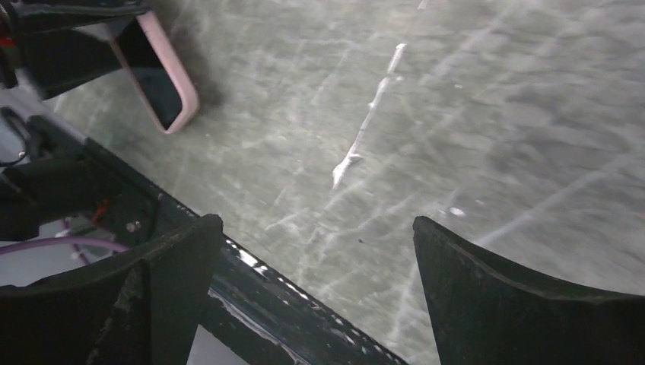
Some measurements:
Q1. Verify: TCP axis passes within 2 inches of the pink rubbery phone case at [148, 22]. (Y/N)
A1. N.

